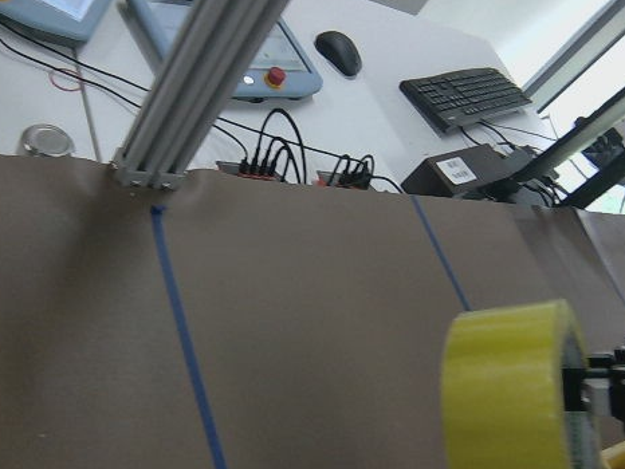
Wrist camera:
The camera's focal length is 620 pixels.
[request] How far back from the lens is the spot at pixel (x=286, y=98)? Reply in plain English.
[reply] The depth is 103.7 cm.
[request] How far back from the lens is the spot at pixel (x=219, y=188)? Reply in plain English.
[reply] The depth is 67.6 cm.
[request] How far back from the lens is the spot at pixel (x=113, y=146)? Reply in plain English.
[reply] The depth is 77.7 cm.
